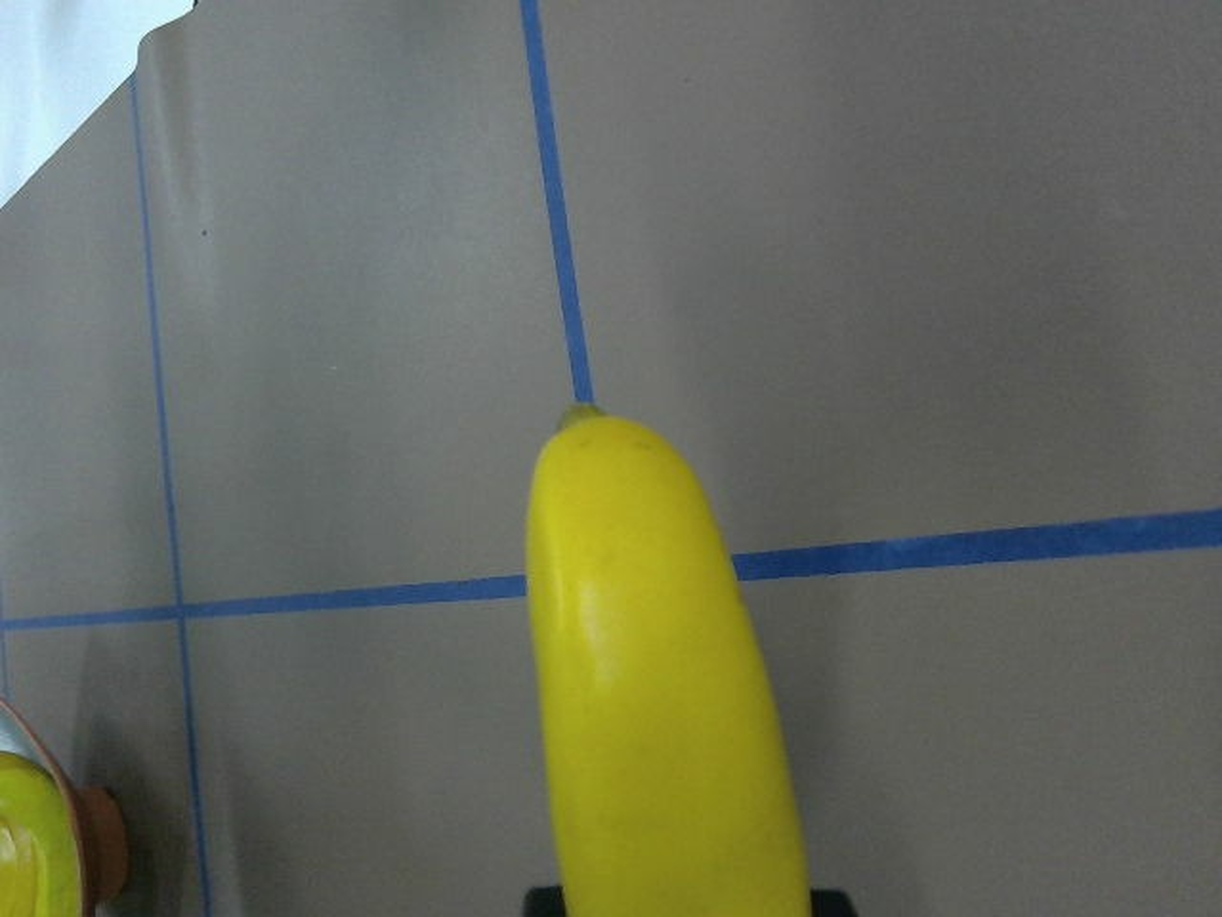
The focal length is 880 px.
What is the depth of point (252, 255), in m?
0.544
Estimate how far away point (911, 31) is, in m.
0.281
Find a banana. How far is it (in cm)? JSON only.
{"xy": [676, 822], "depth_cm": 12.9}
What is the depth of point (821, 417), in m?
0.304
